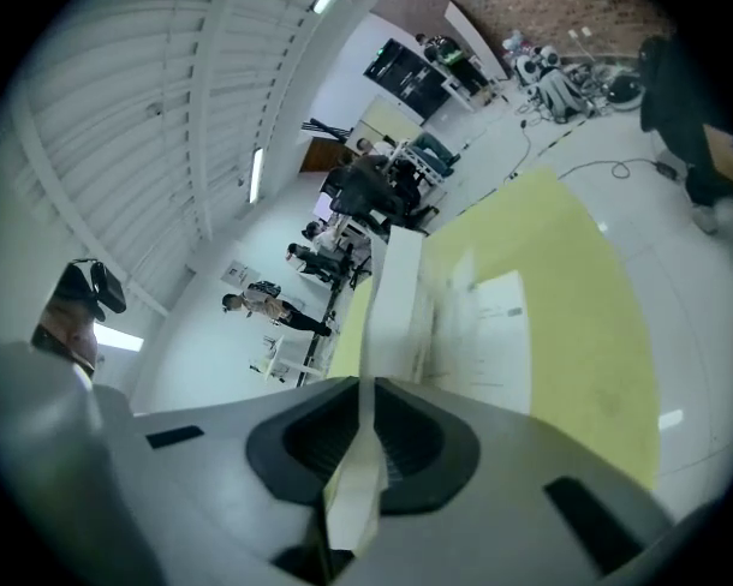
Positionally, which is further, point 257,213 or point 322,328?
point 257,213

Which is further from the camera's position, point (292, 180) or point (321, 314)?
point (292, 180)

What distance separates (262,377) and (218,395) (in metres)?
0.822

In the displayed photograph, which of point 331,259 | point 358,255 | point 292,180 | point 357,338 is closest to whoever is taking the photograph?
point 357,338

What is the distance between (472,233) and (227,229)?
14.415 ft

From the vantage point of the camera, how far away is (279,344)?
2.216m

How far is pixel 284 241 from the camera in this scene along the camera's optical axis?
3791 millimetres

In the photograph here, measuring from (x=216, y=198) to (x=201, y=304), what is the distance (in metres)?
1.904

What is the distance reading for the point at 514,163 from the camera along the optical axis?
1.076m

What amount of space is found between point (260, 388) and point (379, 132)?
21.735ft

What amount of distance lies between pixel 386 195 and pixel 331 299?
2692 millimetres

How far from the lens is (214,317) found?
2.637m

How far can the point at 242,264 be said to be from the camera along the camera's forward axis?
3079 mm

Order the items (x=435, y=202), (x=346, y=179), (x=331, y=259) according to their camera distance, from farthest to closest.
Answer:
(x=331, y=259) > (x=435, y=202) > (x=346, y=179)

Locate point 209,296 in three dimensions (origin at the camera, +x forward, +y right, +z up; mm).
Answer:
(2694, -2832, -54)

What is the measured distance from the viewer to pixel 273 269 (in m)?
3.415

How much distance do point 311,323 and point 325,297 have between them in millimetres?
1067

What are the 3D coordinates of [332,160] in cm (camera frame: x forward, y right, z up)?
(484.3, -105.5, 409.8)

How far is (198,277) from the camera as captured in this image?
267.2 cm

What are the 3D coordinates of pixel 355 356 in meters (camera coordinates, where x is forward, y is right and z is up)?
(0.457, -0.030, -0.164)

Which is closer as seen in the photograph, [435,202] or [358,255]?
[435,202]

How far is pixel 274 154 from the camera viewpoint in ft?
10.142

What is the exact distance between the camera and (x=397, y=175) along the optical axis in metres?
1.686
